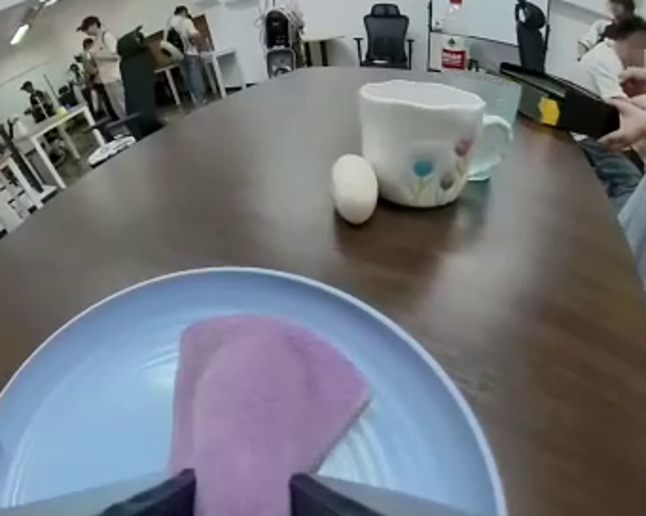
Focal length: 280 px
**Please report the distance between the lens and the purple cloth seen at (x=264, y=384).**
Roughly 96 mm

**Along the optical axis, what's the offset from the point at (x=465, y=469) to the white cup seen at (x=421, y=139)?**
Roughly 135 mm

**Distance of the plate seen at (x=80, y=384) relative to the purple cloth seen at (x=264, y=384)?**
Roughly 122 mm

